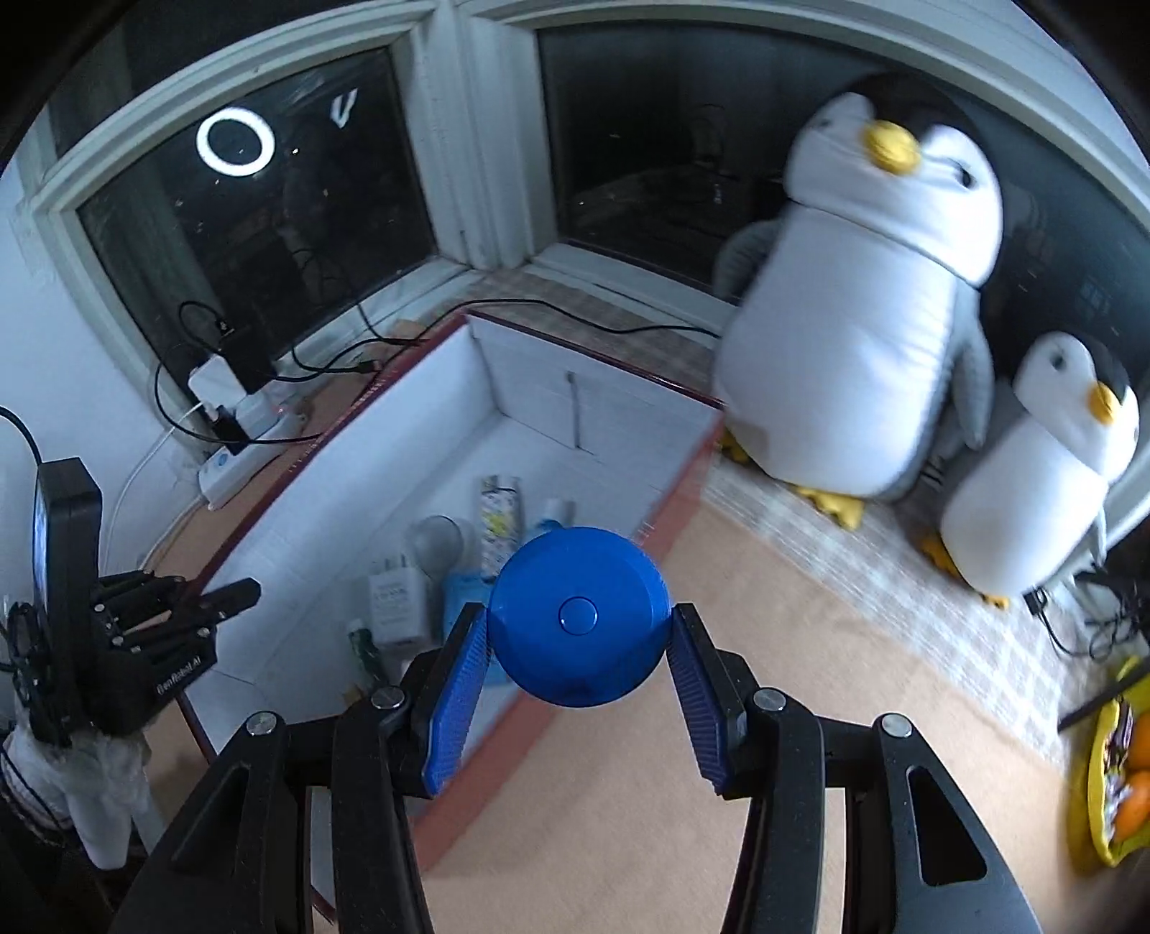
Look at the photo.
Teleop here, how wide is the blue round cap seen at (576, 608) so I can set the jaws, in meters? About 0.048 meters
